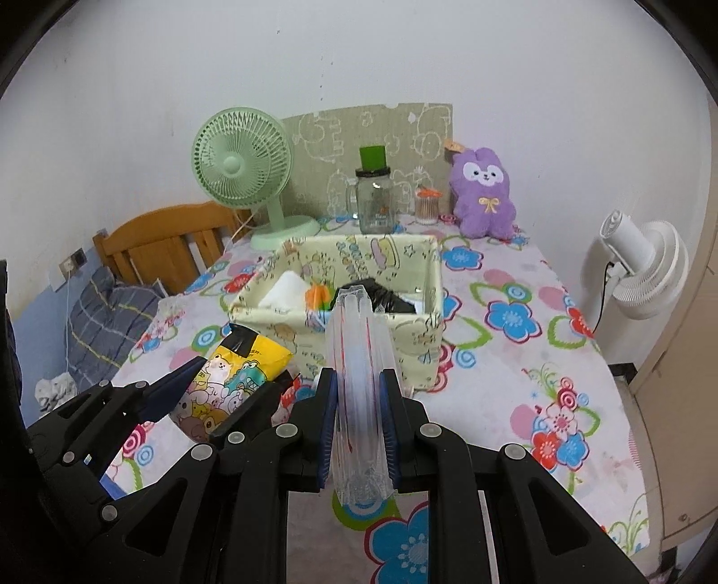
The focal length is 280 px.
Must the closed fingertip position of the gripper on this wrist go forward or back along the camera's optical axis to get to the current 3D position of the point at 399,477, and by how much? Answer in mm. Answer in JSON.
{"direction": "back", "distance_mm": 63}

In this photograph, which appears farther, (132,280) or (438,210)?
(132,280)

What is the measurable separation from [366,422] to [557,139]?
757 millimetres

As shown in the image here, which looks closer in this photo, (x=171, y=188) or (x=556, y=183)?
(x=556, y=183)

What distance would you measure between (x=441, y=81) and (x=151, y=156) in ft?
2.94

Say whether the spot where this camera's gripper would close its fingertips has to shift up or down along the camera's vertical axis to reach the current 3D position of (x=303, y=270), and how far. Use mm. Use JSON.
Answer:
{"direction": "up", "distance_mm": 87}

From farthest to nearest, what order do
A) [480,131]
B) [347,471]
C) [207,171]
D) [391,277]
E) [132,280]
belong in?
[132,280], [480,131], [207,171], [391,277], [347,471]

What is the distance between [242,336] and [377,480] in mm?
108

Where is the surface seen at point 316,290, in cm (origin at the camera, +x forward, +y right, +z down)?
(30.1, -4.4, -1.9)

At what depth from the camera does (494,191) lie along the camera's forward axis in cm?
48.0

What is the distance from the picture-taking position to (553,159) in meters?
0.49

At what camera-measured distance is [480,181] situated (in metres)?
0.48

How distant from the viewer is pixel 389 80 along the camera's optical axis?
467mm

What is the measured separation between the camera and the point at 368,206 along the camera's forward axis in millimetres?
532

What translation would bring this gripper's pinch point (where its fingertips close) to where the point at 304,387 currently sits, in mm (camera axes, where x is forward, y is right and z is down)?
(154, -57, 48)

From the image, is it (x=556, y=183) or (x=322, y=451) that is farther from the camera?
(x=556, y=183)

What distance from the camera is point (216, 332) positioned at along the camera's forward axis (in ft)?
1.24

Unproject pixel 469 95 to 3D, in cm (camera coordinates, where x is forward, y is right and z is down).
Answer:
(45.3, 25.5, -48.3)

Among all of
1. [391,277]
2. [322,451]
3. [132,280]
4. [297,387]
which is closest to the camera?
[322,451]

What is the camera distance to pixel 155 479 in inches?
7.50

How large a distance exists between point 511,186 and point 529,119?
18.8cm

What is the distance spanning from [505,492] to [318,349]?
0.672 ft

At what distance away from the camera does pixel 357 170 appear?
506 mm

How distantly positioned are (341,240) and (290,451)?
295 mm

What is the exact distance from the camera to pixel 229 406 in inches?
4.84

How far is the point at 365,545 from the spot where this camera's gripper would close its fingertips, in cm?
14.6

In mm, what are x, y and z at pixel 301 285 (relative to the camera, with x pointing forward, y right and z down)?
(321, -65, -27)
